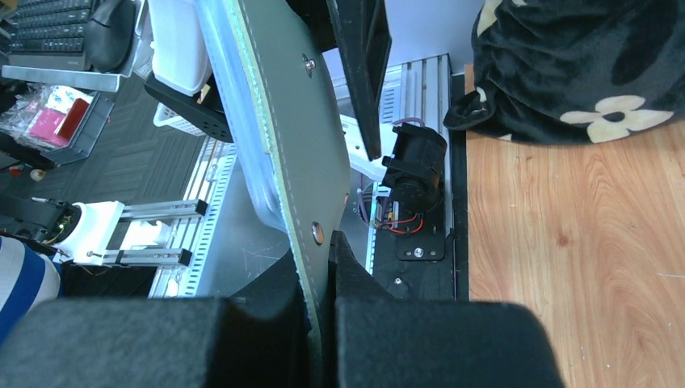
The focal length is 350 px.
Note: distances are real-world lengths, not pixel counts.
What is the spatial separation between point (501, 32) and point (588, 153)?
0.680 feet

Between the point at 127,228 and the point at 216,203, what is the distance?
27.0cm

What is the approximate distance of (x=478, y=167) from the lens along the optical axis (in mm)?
534

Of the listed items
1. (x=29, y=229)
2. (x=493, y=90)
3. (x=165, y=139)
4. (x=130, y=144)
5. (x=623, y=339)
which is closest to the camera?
(x=623, y=339)

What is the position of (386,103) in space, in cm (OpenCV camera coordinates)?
(9.2, -17.1, 67.5)

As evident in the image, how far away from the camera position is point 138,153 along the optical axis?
2621mm

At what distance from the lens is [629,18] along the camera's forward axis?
0.324m

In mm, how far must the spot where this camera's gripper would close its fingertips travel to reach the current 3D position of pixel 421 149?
308

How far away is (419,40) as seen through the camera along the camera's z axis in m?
0.653

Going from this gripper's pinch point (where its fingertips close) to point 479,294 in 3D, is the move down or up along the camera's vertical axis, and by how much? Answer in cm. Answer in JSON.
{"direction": "down", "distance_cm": 11.4}

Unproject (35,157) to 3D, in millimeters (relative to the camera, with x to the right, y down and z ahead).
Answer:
(-2689, -308, 3051)

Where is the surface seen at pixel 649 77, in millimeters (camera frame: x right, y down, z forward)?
(327, -121, 364)

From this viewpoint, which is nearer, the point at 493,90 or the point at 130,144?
the point at 493,90

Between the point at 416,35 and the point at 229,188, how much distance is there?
486 mm

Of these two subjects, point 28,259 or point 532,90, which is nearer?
point 532,90

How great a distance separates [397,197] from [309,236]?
366 millimetres

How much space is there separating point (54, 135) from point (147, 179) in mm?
1139

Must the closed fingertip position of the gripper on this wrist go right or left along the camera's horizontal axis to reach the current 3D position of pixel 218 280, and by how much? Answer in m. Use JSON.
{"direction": "left", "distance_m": 0.218}

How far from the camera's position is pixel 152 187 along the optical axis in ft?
7.637

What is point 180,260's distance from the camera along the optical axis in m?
0.678

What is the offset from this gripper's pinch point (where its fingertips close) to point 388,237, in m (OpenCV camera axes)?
(0.083, 0.050, 0.390)

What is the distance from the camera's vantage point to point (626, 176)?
1.454ft

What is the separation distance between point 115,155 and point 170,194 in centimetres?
93.9

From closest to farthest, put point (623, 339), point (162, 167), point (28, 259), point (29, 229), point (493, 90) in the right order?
1. point (623, 339)
2. point (493, 90)
3. point (29, 229)
4. point (28, 259)
5. point (162, 167)

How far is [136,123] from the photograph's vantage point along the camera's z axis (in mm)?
2858

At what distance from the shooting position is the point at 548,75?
418 mm

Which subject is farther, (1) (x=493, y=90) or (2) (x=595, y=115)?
(1) (x=493, y=90)
